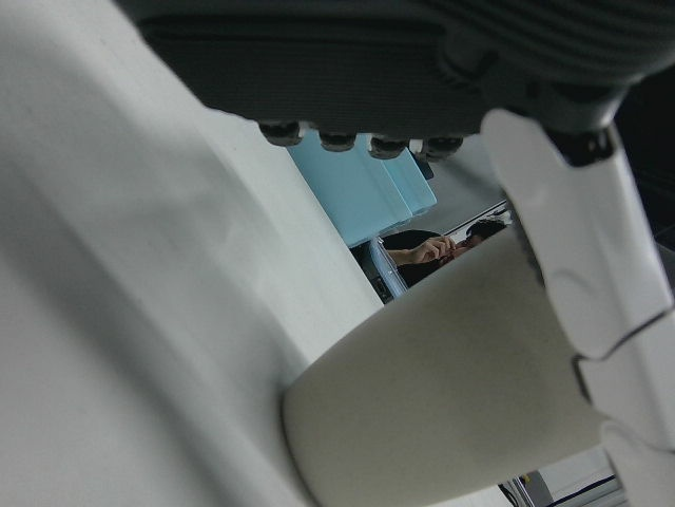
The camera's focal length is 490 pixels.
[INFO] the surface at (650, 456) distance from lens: 84 millimeters.
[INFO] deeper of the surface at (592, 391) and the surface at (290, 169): The surface at (290, 169).
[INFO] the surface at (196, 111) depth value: 287 millimeters.
